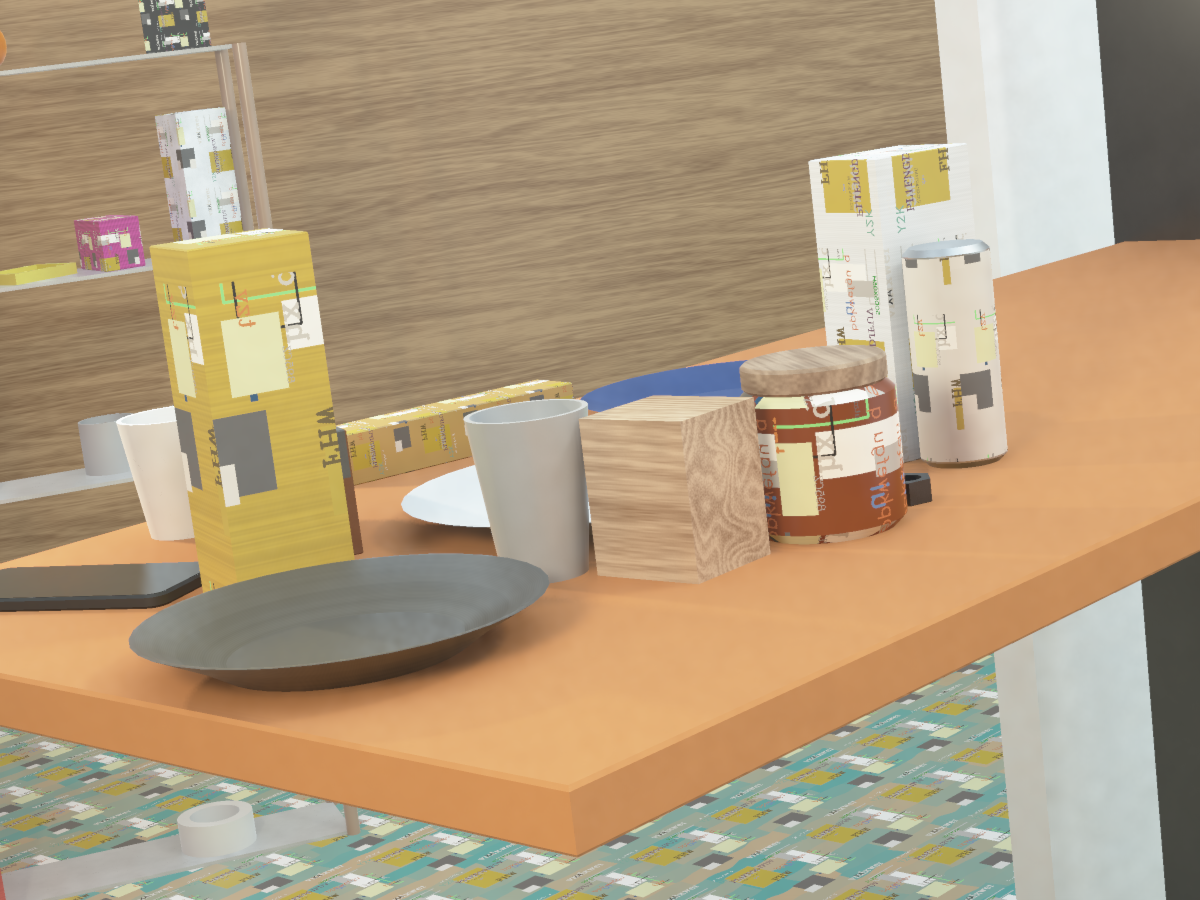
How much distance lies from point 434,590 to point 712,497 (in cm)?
15.3

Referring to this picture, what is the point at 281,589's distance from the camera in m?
1.202

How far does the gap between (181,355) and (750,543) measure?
32.2 cm

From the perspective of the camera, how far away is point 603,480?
3.956ft

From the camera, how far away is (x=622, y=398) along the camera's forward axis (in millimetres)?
1721

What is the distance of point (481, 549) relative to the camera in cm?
132.1

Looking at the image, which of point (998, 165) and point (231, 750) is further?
point (998, 165)

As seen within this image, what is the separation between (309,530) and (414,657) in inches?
7.83

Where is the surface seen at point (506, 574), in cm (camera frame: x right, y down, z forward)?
(-4.8, 6.4, 116.7)

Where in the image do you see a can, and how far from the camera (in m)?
(955,353), 1.365 m

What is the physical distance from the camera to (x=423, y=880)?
10.593 ft

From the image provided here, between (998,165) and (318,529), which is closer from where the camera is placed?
(318,529)

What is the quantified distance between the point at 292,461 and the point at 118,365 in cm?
319.0

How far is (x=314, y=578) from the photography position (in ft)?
3.973

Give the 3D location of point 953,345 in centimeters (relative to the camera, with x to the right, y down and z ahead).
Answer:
(21.2, -6.3, 136.5)

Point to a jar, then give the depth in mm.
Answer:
(827, 442), 1217 mm

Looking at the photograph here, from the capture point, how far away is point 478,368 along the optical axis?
4.546 m

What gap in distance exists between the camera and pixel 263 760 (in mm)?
1023

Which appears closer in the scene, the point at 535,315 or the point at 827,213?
the point at 827,213
